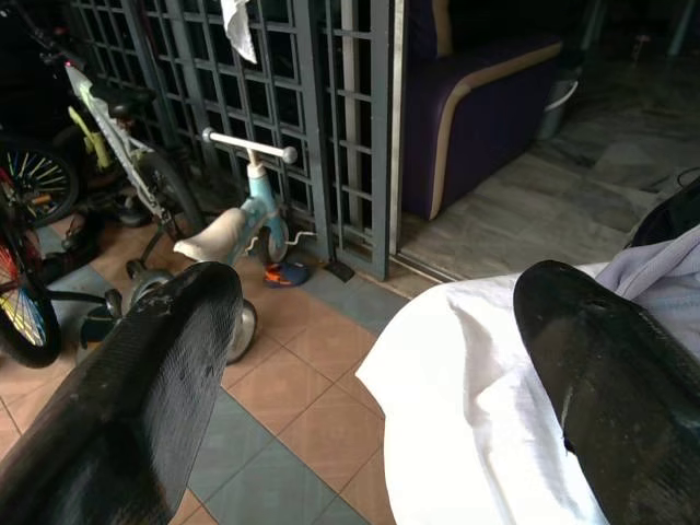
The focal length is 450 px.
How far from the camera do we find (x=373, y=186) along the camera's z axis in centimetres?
112.5

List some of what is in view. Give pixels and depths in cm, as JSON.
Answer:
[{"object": "white cloth", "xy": [480, 395], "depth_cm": 30.7}]

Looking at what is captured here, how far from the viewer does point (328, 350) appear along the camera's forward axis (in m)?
1.119

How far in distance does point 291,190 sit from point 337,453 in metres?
0.753

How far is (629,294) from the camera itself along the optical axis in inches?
9.94

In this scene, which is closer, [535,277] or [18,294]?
[535,277]

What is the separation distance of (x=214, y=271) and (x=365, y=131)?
108.4cm

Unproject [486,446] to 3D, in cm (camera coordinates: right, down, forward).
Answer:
(8.3, 11.5, 28.0)

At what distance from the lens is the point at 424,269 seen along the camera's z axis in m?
1.274

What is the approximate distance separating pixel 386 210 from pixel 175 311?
1.094m

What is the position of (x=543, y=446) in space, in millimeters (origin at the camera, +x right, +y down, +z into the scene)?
(108, 106, 256)

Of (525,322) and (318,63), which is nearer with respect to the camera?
(525,322)

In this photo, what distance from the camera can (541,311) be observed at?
89 mm

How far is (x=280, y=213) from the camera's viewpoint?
1.300 m

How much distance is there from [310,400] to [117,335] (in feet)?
3.278

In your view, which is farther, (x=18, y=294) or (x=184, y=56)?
(x=184, y=56)

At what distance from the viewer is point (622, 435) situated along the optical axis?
0.068 meters

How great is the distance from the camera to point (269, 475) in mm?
907
